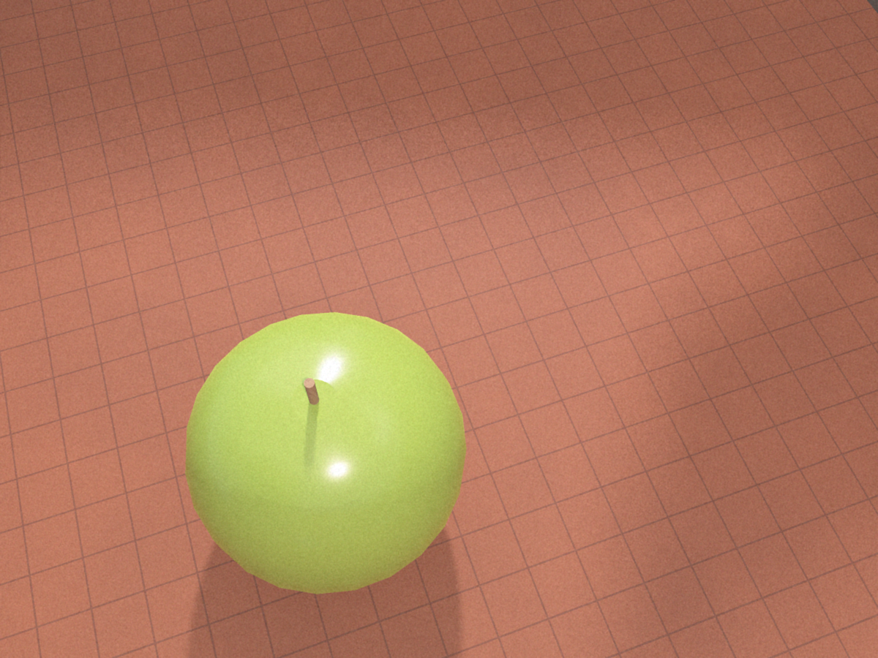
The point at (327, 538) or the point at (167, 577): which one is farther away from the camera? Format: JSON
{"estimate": "point at (167, 577)"}
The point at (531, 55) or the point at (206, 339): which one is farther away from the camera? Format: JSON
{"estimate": "point at (531, 55)"}
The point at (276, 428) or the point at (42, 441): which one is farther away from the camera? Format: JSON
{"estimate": "point at (42, 441)"}
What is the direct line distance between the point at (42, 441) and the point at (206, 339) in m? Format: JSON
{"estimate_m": 0.060}
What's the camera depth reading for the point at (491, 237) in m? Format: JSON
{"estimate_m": 0.314}
